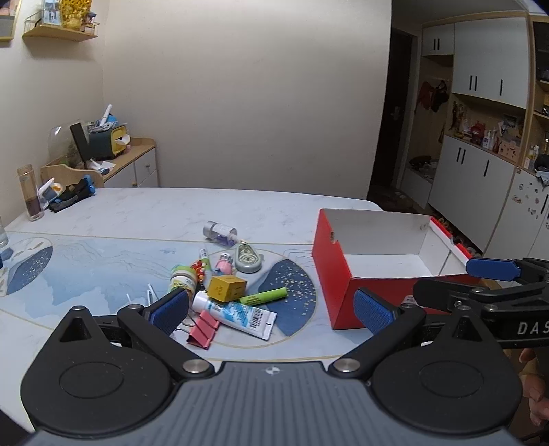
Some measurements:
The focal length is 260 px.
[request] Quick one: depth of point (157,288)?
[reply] It's roughly 41.5 centimetres from the lens.
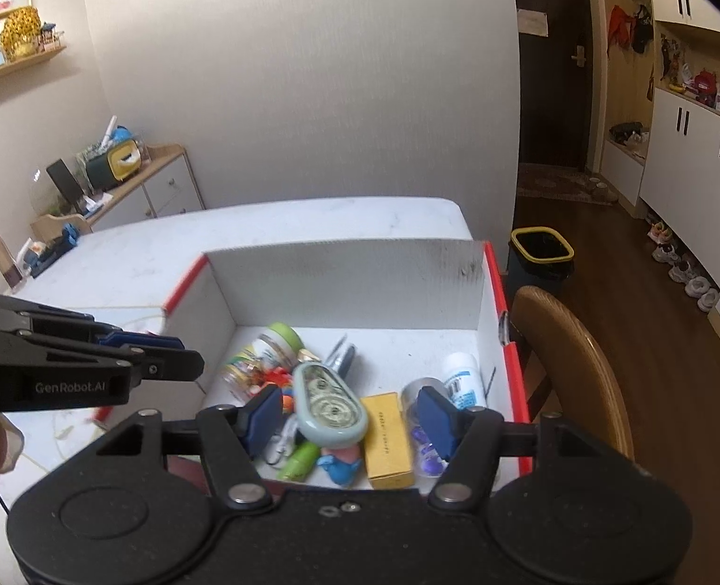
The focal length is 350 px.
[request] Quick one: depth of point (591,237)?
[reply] It's roughly 173.8 centimetres from the lens.
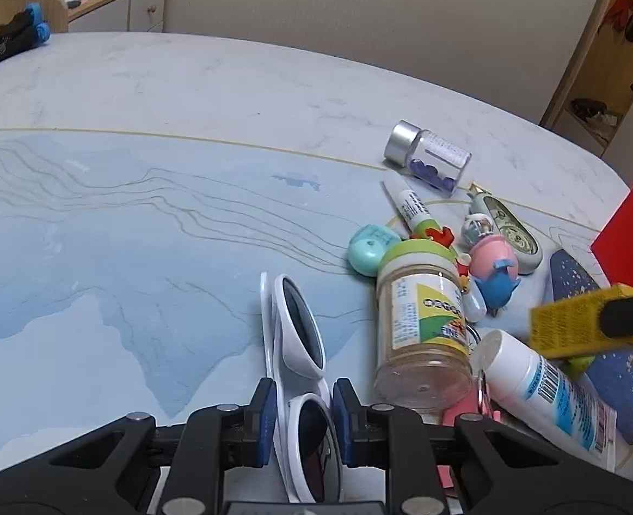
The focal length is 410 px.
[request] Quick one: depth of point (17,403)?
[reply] It's roughly 13.8 centimetres from the lens.
